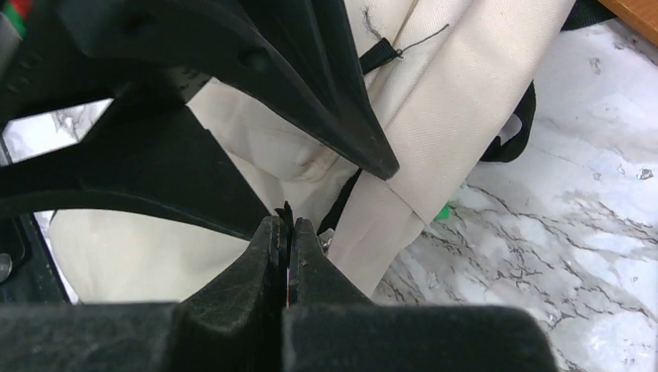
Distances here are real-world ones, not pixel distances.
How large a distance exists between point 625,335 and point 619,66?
0.170m

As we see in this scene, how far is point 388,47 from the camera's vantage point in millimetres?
196

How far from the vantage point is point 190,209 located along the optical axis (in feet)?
0.560

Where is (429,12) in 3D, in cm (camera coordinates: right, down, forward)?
(4.7, -8.2, 20.3)

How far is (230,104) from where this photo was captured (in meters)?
0.222

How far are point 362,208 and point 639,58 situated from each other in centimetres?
22.9

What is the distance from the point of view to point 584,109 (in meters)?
0.292

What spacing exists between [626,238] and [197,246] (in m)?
0.256

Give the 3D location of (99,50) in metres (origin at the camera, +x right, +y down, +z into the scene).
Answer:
(-0.049, -0.029, 0.087)

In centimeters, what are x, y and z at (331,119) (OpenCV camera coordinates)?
(0.1, -2.2, 14.2)

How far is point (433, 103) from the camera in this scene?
0.658 feet

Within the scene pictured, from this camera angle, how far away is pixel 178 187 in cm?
17.3

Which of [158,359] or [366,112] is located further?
[366,112]

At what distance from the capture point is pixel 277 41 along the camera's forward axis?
5.59 inches

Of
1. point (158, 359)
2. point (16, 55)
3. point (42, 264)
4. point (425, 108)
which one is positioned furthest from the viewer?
point (42, 264)

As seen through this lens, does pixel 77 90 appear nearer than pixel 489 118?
Yes

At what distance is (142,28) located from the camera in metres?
0.088

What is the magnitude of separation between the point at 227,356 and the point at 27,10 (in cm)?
9.1

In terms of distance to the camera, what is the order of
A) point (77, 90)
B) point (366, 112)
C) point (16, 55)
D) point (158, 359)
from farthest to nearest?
point (366, 112), point (77, 90), point (16, 55), point (158, 359)

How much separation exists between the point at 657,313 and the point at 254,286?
0.882 feet

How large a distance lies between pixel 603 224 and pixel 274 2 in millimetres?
245

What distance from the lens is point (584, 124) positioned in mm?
290

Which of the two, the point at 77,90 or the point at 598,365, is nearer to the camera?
the point at 77,90
